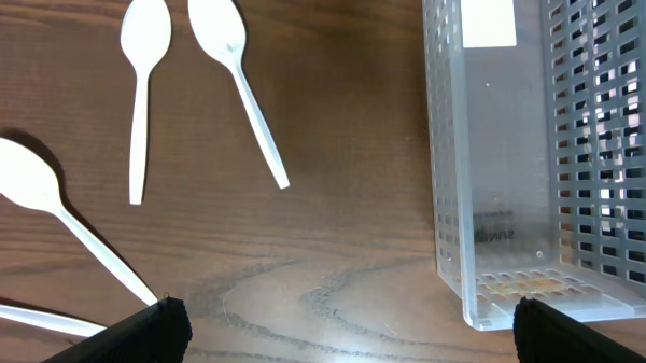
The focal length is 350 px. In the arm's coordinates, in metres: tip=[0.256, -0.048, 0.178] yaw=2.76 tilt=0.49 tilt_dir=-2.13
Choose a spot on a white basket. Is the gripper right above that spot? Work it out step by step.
White basket: pixel (546, 125)
Going straight down, the gripper lands at: (324, 240)
Error right in the picture ≈ 0.191 m
Error up in the picture ≈ 0.100 m
Picture right, in the arm's axes = (cos(yaw), sin(yaw)) = (cos(2.76), sin(2.76)) = (-0.928, 0.372)
Picture up, in the arm's axes = (-sin(yaw), cos(yaw)) = (-0.372, -0.928)
Move = error right × picture right + error up × picture up = 0.191 × (-0.928, 0.372) + 0.100 × (-0.372, -0.928) = (-0.214, -0.022) m
Target = tip + move = (0.256, -0.048) + (-0.214, -0.022) = (0.042, -0.070) m
Distance to move = √((-0.214)² + (-0.022)²) = 0.215 m
Lined up (within 0.02 m)? 0.215 ≥ 0.02, so no
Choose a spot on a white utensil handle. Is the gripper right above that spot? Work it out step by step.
White utensil handle: pixel (106, 256)
Going straight down, the gripper lands at: (324, 240)
Error right in the picture ≈ -0.173 m
Error up in the picture ≈ -0.014 m
Picture right, in the arm's axes = (cos(yaw), sin(yaw)) = (cos(2.76), sin(2.76)) = (-0.928, 0.372)
Picture up, in the arm's axes = (-sin(yaw), cos(yaw)) = (-0.372, -0.928)
Move = error right × picture right + error up × picture up = -0.173 × (-0.928, 0.372) + (-0.014) × (-0.372, -0.928) = (0.166, -0.051) m
Target = tip + move = (0.256, -0.048) + (0.166, -0.051) = (0.422, -0.099) m
Distance to move = √(0.166² + (-0.051)²) = 0.174 m
Lined up (within 0.02 m)? 0.174 ≥ 0.02, so no
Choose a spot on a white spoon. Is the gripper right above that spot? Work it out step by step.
White spoon: pixel (213, 28)
Going straight down, the gripper lands at: (324, 240)
Error right in the picture ≈ -0.091 m
Error up in the picture ≈ 0.169 m
Picture right, in the arm's axes = (cos(yaw), sin(yaw)) = (cos(2.76), sin(2.76)) = (-0.928, 0.372)
Picture up, in the arm's axes = (-sin(yaw), cos(yaw)) = (-0.372, -0.928)
Move = error right × picture right + error up × picture up = -0.091 × (-0.928, 0.372) + 0.169 × (-0.372, -0.928) = (0.022, -0.191) m
Target = tip + move = (0.256, -0.048) + (0.022, -0.191) = (0.278, -0.239) m
Distance to move = √(0.022² + (-0.191)²) = 0.192 m
Lined up (within 0.02 m)? 0.192 ≥ 0.02, so no
